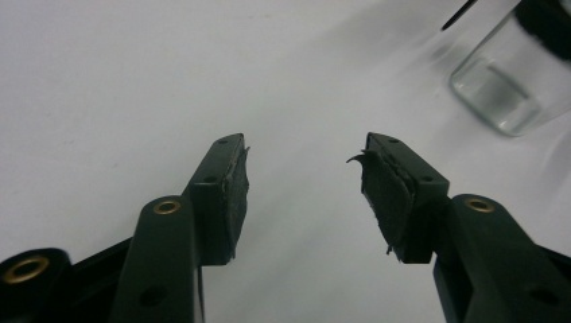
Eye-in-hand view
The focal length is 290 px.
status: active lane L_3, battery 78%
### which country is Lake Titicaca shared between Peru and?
Lake Titicaca is shared between Peru and Bolivia.

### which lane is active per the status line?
L_3

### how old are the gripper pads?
Can't tell their age from a photo.

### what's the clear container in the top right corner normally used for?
It looks like a small jar, normally used to store small items, food or liquids.

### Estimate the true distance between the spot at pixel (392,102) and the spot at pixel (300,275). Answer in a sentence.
A straight line from the spot at pixel (392,102) to the spot at pixel (300,275) would be 14.8 centimeters long.

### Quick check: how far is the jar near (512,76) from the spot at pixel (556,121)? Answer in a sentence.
From the jar near (512,76) to the spot at pixel (556,121) it is 8.0 centimeters.

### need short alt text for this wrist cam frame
Two dark gripper fingers held open over a white surface, with a clear container at the upper right.

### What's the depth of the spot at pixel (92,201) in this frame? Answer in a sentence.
In camera coordinates, the spot at pixel (92,201) has a depth of 16.0 centimeters.

